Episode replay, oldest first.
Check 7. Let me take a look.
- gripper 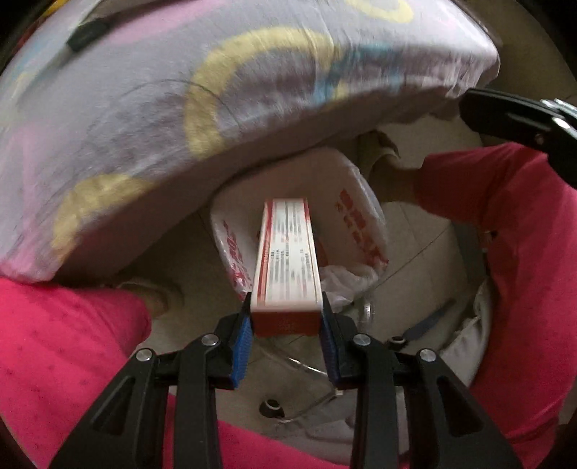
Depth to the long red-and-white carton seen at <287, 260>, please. 115mm
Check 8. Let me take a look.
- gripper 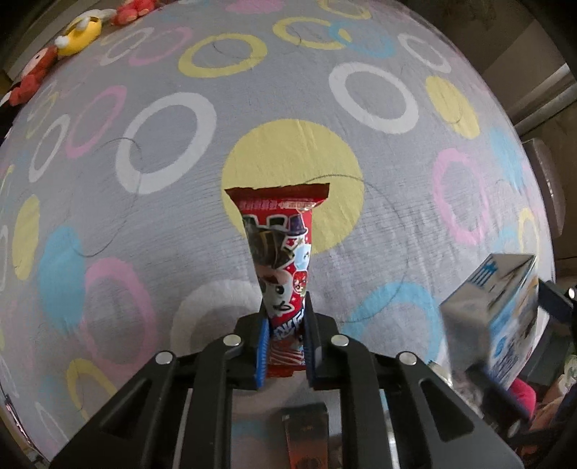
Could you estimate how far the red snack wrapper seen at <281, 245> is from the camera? 83mm
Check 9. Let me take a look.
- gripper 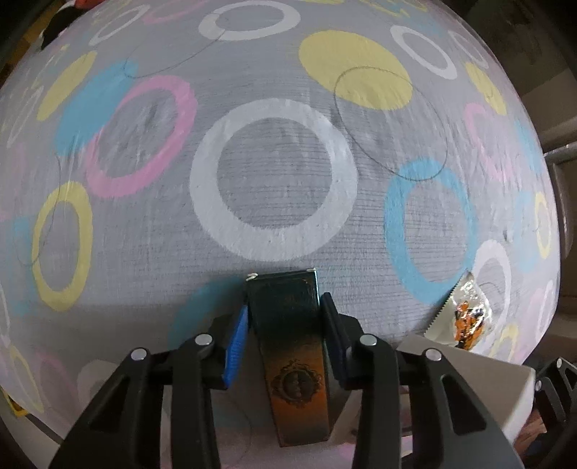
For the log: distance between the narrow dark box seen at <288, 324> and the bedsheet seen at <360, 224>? 74mm
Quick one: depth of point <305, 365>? 97mm
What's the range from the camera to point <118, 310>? 111mm
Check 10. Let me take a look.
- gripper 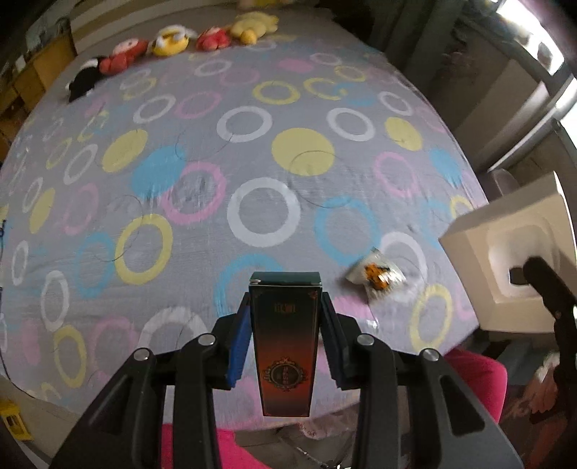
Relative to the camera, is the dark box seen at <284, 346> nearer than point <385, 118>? yes
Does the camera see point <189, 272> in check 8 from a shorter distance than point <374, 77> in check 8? yes
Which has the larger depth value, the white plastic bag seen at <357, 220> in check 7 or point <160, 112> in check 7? the white plastic bag seen at <357, 220> in check 7
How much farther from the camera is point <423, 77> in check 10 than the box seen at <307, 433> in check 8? 539mm
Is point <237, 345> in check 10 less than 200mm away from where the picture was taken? yes
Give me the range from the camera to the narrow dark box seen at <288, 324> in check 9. 100mm
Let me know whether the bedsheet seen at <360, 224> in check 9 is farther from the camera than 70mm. yes
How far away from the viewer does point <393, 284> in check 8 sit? 157mm
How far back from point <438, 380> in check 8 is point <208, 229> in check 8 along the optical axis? 102mm
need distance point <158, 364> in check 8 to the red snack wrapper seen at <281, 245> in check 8 65mm
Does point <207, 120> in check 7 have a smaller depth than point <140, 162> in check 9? yes
